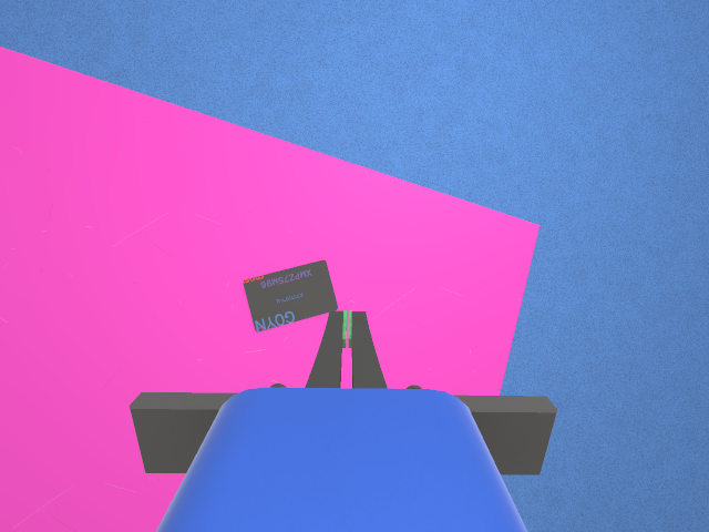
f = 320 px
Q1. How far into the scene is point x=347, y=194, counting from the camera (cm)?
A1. 34.2

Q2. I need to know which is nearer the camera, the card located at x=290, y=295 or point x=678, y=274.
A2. card located at x=290, y=295

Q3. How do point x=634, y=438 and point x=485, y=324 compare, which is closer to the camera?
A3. point x=485, y=324

